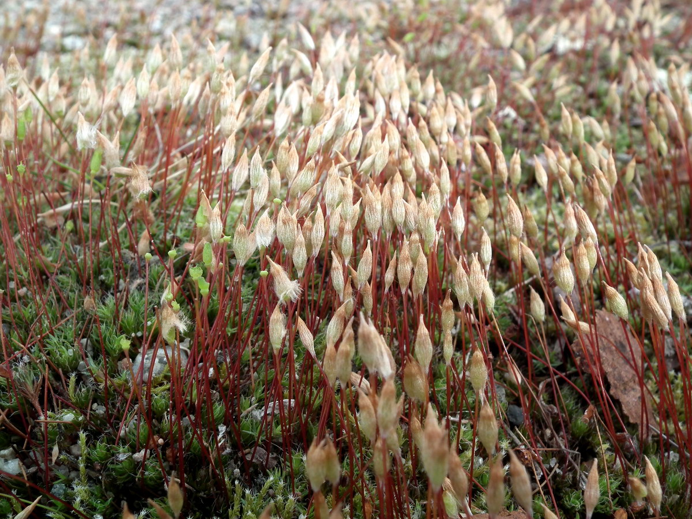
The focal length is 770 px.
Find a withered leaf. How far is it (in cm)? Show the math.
Location: (620, 368)
Endpoints: (597, 310), (647, 436)
Apparent size = √((647 - 597)² + (436 - 310)²) = 136 px
Physical size ≈ 1.4 cm
Distance = focal length × physical size / apparent size = 770 × 1.4 / 136 = 7.9 cm
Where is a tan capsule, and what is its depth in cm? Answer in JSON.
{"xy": [435, 450], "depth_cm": 5.0}
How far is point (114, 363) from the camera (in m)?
0.076
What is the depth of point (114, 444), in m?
0.069
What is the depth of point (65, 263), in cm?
8.8
